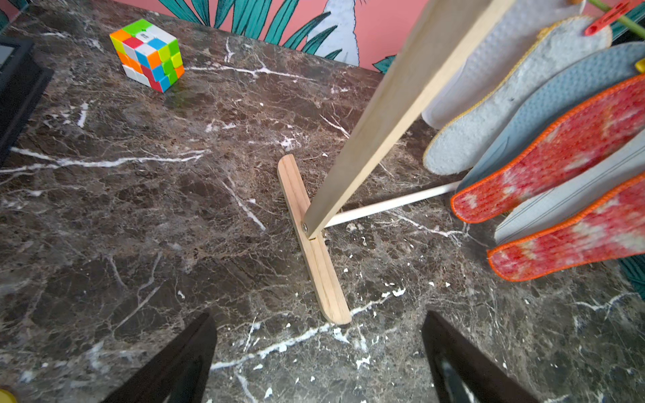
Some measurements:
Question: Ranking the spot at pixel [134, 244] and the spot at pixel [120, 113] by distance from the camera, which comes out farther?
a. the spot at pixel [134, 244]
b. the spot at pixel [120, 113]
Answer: b. the spot at pixel [120, 113]

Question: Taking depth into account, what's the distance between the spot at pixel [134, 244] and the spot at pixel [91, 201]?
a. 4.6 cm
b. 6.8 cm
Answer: b. 6.8 cm

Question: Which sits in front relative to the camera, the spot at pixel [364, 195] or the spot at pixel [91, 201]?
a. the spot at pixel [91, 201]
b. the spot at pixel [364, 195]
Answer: a. the spot at pixel [91, 201]

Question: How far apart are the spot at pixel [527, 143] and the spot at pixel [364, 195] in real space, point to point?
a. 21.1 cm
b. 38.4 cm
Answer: a. 21.1 cm

